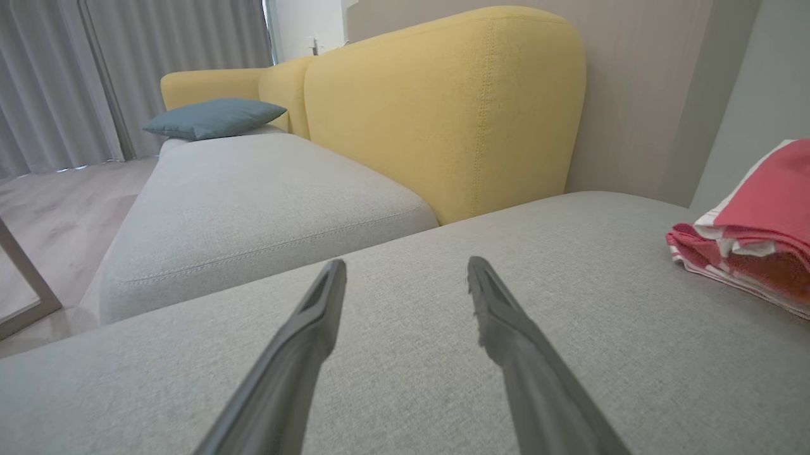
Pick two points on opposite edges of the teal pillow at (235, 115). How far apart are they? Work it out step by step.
Real size ≈ 65.8 cm
Edge pixels: (143, 127), (286, 109)
Size in pixels = √((286 − 143)² + (127 − 109)²) = 144 px
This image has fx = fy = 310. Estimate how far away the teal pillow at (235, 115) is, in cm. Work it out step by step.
Distance from the camera = focal length × real size ÷ size in pixels = 310 × 65.8 ÷ 144 = 141.7 cm
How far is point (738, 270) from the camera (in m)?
0.254
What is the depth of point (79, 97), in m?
2.416
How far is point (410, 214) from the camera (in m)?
0.592
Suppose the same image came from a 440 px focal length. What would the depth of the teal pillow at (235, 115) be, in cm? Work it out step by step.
Distance from the camera = focal length × real size ÷ size in pixels = 440 × 65.8 ÷ 144 = 201.1 cm
